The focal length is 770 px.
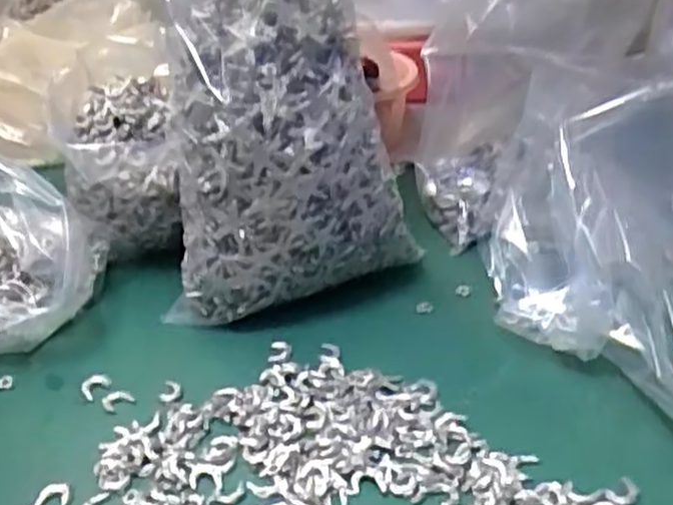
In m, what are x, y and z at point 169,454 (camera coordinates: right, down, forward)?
(-0.094, 0.114, 0.424)

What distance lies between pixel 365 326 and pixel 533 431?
0.462 ft

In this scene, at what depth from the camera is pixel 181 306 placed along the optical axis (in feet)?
1.788

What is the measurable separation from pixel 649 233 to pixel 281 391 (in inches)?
11.91

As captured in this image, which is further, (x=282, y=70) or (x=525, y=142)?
(x=525, y=142)

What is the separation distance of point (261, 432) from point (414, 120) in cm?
46.1

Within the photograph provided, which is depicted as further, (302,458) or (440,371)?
(440,371)

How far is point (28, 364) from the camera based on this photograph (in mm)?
504

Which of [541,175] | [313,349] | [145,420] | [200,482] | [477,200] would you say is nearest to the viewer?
[200,482]

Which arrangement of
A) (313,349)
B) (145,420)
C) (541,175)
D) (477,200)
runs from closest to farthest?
(145,420) < (313,349) < (541,175) < (477,200)

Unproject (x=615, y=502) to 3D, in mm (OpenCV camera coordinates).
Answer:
(140, 126, 397)

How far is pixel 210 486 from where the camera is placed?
409mm

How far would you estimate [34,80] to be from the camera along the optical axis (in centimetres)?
77.7

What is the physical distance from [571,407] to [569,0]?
47.1cm

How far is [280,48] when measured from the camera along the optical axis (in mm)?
475

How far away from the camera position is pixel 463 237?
0.606 m

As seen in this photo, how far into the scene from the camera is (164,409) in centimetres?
46.4

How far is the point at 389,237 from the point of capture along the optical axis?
20.99 inches

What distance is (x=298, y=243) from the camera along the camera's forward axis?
494mm

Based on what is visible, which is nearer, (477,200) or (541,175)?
(541,175)

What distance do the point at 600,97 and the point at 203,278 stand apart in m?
0.312

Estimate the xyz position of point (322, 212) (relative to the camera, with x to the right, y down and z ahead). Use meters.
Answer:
(-0.009, -0.025, 0.488)

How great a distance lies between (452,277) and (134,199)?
9.58 inches
